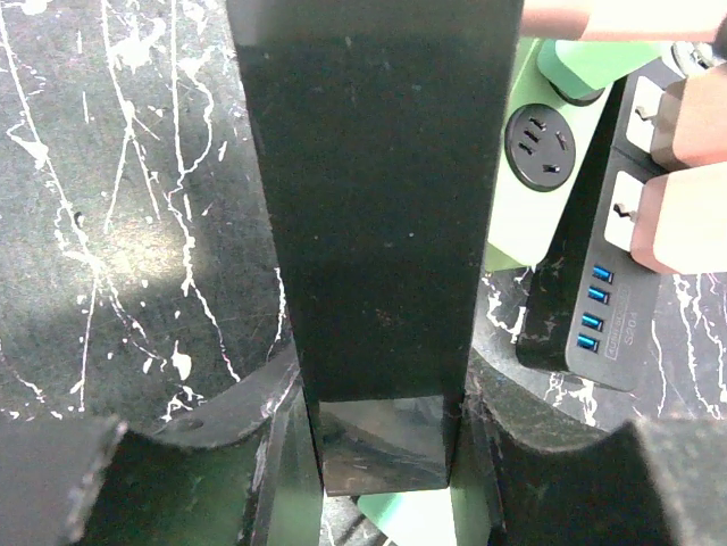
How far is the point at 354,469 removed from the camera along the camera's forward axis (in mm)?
112

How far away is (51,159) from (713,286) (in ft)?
1.105

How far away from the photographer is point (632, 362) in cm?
21.2

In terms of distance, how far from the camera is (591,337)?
204 millimetres

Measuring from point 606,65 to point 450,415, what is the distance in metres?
0.156

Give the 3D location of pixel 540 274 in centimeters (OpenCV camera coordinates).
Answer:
(8.3, 0.1, 22.6)

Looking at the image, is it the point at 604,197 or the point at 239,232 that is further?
the point at 604,197

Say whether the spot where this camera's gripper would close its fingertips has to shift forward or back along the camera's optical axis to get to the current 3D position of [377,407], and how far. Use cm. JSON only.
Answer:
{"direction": "back", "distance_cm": 5.6}

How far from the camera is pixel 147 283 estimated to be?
17.2cm

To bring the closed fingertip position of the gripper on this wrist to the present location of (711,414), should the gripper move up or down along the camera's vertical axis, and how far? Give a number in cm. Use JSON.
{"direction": "down", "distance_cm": 6.5}

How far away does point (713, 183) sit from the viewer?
0.188 m

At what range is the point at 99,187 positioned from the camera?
0.553ft

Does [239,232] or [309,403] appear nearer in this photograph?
[309,403]

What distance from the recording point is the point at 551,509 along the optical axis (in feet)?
0.177

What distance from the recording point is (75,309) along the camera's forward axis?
0.164 m

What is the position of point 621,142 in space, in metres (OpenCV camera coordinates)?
(0.118, -0.059, 0.216)

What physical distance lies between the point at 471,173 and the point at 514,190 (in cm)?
14.3

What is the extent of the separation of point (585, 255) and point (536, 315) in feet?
0.114

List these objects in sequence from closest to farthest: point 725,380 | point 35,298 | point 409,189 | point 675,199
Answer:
1. point 409,189
2. point 35,298
3. point 675,199
4. point 725,380

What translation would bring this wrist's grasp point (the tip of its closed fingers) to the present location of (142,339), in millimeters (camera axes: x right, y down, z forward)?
(-82, 3, 22)

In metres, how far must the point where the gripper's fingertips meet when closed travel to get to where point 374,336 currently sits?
0.070

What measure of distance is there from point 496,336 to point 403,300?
0.526 ft

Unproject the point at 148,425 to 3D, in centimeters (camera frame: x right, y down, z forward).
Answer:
(-7.3, 5.2, 17.0)

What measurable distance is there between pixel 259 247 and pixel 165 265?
0.033m

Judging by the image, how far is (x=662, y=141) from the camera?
0.216m

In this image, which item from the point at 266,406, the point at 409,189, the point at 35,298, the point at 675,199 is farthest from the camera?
the point at 675,199
